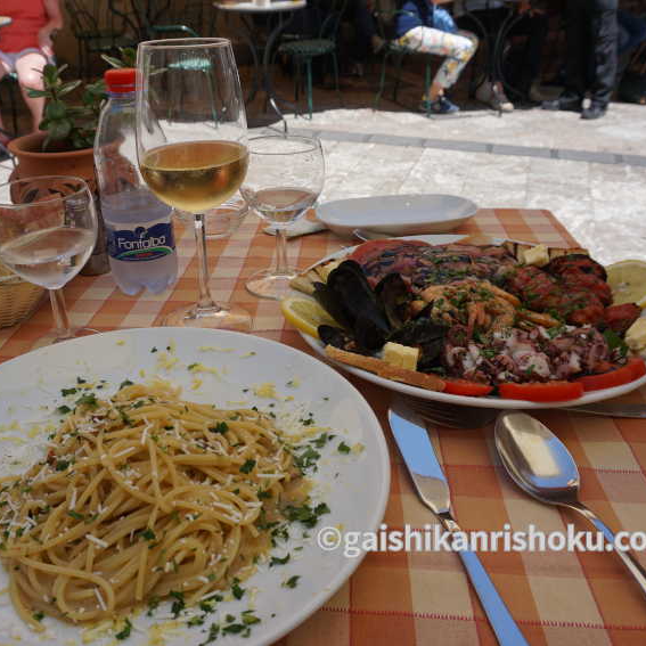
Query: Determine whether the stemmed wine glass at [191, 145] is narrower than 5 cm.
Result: No
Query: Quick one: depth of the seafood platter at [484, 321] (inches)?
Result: 23.1 in
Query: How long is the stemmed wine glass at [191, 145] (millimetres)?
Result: 215 mm
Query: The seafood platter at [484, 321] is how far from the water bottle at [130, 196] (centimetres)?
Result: 33.7 cm
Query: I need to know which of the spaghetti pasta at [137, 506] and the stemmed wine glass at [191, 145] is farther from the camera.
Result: The stemmed wine glass
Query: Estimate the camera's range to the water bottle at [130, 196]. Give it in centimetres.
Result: 75.5 cm
